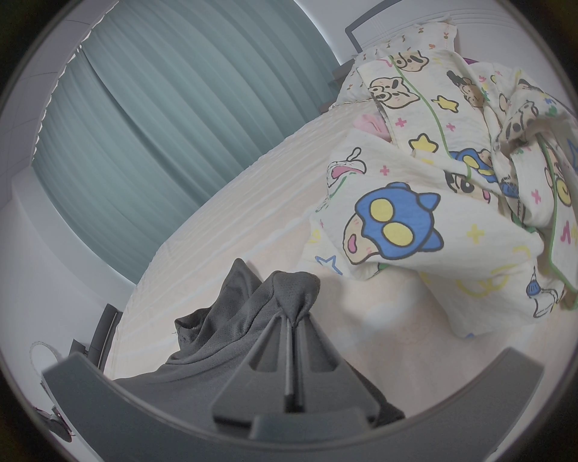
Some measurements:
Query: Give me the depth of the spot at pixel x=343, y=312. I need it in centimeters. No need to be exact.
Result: 10cm
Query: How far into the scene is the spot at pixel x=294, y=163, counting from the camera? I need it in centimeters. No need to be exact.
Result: 40cm
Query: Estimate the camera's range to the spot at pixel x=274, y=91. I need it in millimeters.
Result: 907mm
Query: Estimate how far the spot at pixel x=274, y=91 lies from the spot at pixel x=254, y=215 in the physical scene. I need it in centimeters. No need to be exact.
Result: 116cm
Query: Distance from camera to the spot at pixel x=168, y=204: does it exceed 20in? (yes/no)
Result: yes
